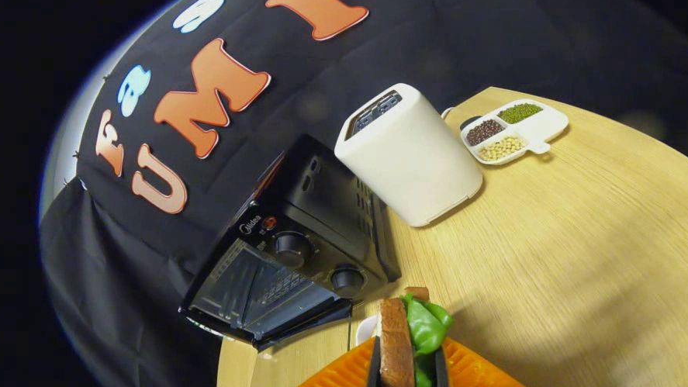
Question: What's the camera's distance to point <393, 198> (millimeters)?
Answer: 276

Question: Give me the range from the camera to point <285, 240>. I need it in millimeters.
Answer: 222

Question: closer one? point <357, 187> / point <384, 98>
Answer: point <384, 98>

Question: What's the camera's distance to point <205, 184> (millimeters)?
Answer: 742

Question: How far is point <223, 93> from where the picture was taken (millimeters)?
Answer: 586

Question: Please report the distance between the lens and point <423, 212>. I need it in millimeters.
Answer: 280

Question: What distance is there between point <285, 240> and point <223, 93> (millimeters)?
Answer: 593

